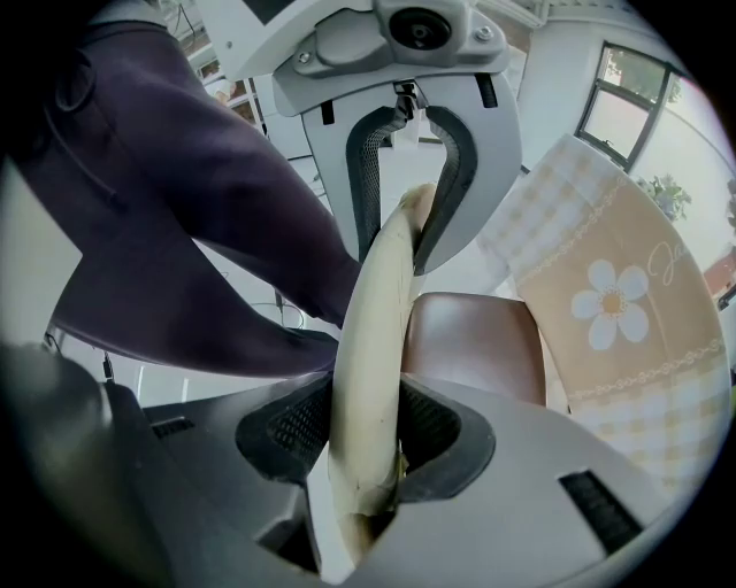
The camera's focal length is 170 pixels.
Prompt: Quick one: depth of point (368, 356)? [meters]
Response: About 0.084 m from the camera.

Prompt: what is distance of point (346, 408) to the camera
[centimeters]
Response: I'd estimate 7.4 cm.

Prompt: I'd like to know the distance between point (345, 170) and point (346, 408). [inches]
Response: Roughly 4.9 in in a straight line.

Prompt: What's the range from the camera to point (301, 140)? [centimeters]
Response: Somewhere near 177.9 cm.

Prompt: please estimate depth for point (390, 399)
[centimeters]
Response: The camera is 7.8 cm from point (390, 399).

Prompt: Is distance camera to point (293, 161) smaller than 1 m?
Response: No.

